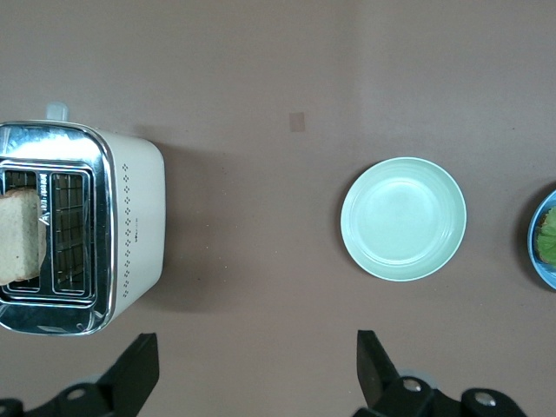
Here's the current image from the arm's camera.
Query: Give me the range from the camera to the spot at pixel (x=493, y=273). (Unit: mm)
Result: Roughly 561 mm from the viewpoint.
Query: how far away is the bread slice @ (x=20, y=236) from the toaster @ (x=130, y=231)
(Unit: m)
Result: approx 0.114 m
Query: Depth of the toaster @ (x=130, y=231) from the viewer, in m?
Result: 0.416 m from the camera.
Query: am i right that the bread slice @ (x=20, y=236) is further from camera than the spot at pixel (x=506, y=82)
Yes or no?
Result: no
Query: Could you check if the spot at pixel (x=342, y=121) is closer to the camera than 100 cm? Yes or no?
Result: yes
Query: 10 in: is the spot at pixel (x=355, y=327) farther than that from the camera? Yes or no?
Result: yes
